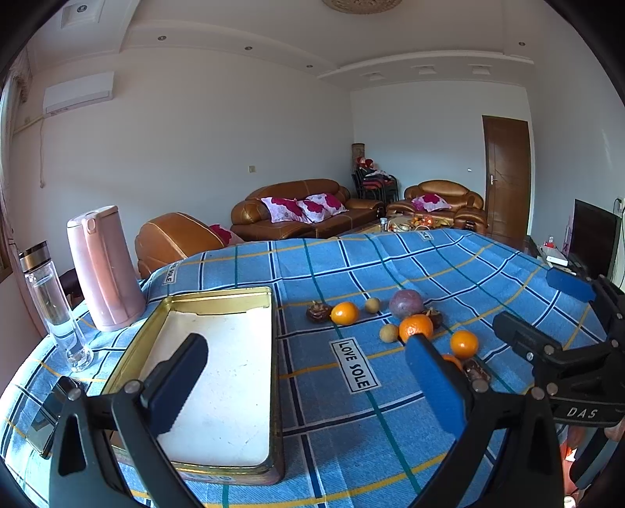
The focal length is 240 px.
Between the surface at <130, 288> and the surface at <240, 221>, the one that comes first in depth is the surface at <130, 288>.
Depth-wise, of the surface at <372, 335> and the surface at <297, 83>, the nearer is the surface at <372, 335>.
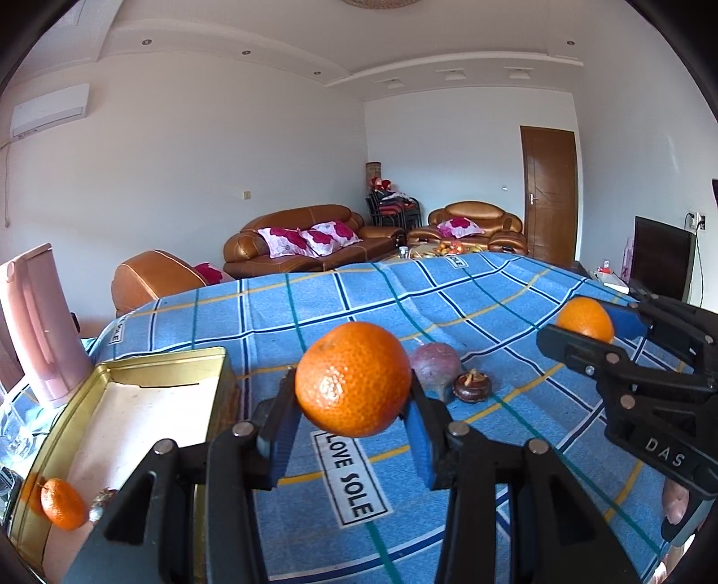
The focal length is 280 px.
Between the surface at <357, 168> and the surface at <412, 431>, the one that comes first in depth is the surface at <412, 431>.
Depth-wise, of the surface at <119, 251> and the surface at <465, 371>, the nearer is the surface at <465, 371>.
